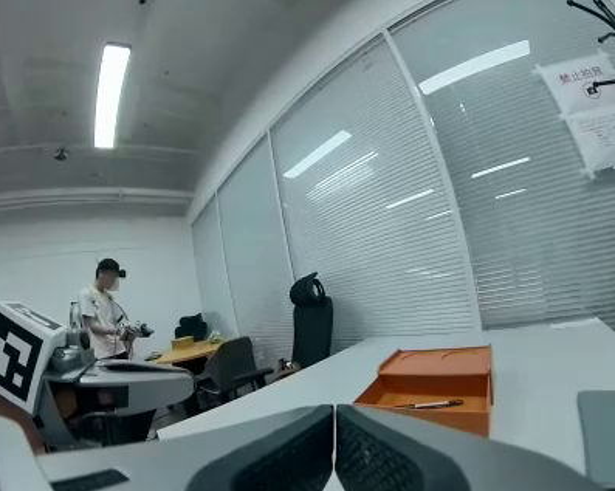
distance from camera to the point at (358,216) (centimeters)? Reply in plain English. -> Roughly 123.5 cm.
Report the depth value at the point at (505,398). I need it in centimeters. Reply in plain English. -> The depth is 28.8 cm.
Distance from camera: which is greater, the point at (301,180) or the point at (443,110)? Reply in plain English. -> I'd go with the point at (301,180).
I'm checking: the point at (450,113) further than 40 cm from the camera? -> Yes
Who's closer to the camera, the point at (191,90) or the point at (388,110)? Reply in plain English. -> The point at (388,110), I think.
Measure how far the point at (388,110) and the point at (443,110) are from each other. I need it in centimeters. Reply in plain English. -> Close to 29.1 cm.
If I drew a straight line from the point at (301,180) to the point at (505,398), how long would it be (centimeters)? Reply in plain English. -> I get 154.1 cm.
